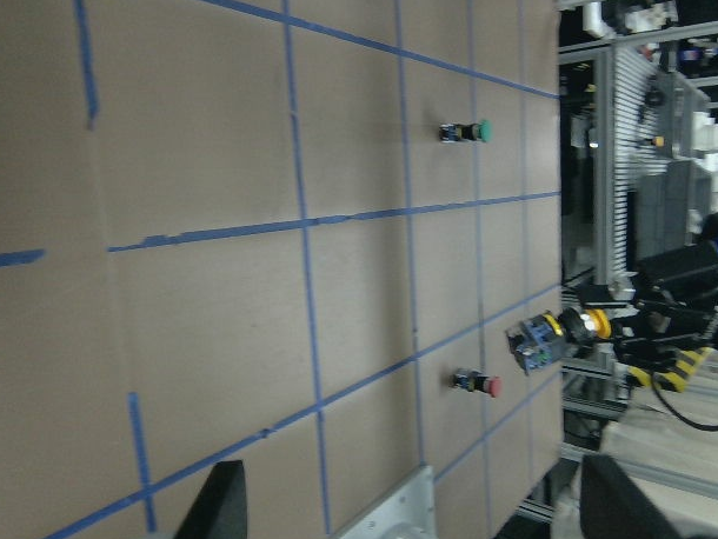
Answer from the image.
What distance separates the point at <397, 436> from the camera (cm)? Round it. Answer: 88
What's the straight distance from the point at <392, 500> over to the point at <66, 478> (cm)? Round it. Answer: 52
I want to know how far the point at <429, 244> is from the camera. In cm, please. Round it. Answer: 92
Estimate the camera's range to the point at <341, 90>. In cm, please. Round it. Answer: 72
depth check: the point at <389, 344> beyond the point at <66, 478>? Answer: Yep
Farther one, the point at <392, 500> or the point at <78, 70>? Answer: point at <392, 500>
